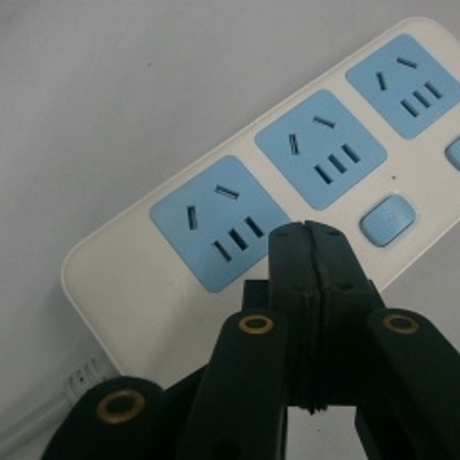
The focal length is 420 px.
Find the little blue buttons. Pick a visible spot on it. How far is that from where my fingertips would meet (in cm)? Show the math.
Where the fingertips would meet: pixel (300, 257), depth ≈ 11.4 cm
Little blue buttons: pixel (388, 221), depth ≈ 13.4 cm
Forward = object depth - fingertip depth = 13.4 - 11.4 = 2.0 cm
Right of the fingertips ≈ 3.0 cm
Down from the fingertips ≈ -1.0 cm
Total distance = √(forward² + right² + down²) = √(2.0² + 3.0² + (-1.0)²) = 3.7 cm
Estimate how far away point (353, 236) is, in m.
0.13
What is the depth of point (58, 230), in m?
0.16
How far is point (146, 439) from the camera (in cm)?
5.0
